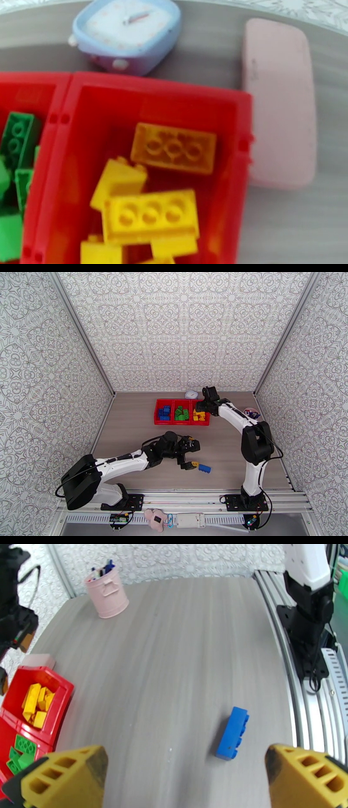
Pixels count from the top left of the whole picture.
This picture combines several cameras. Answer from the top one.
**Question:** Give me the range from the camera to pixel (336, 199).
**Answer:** approximately 0.210 metres

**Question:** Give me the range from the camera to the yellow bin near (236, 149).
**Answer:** approximately 0.148 metres

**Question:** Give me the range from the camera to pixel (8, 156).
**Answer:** approximately 0.207 metres

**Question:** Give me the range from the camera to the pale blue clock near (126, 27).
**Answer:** approximately 0.232 metres

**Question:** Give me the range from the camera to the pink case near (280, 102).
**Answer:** approximately 0.208 metres

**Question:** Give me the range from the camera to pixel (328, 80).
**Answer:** approximately 0.249 metres

